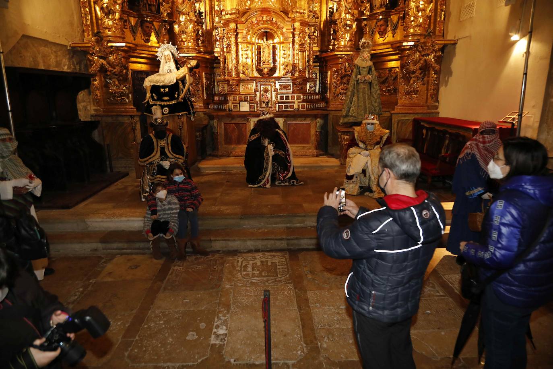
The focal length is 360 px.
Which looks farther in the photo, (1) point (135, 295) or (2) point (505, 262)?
(1) point (135, 295)

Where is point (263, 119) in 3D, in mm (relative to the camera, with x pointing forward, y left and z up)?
(7879, 291, 1404)

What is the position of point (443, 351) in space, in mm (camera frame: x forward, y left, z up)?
(3305, -1515, -1511)

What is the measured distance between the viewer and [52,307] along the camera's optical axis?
207cm

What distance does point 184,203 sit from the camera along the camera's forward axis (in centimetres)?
513

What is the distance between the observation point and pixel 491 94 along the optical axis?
7.77 meters

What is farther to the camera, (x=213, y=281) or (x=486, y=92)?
(x=486, y=92)

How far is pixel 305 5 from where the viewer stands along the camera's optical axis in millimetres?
11125

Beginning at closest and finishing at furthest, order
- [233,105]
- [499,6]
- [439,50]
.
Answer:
1. [499,6]
2. [439,50]
3. [233,105]

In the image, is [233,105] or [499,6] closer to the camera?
[499,6]

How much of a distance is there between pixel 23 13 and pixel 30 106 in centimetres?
192

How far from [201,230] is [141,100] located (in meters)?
5.93

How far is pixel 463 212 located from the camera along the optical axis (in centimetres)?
451

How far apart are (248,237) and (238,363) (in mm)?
2511

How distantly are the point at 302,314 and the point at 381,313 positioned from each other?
1900 mm

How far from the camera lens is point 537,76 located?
252 inches

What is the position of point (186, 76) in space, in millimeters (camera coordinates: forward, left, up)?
(7797, 1923, 2310)

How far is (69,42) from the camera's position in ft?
29.4

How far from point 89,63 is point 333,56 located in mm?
6656

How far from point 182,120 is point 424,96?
646cm

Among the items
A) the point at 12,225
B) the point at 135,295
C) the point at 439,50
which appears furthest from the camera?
the point at 439,50

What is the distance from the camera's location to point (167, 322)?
3.79 metres

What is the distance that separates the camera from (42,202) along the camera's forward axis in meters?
6.66
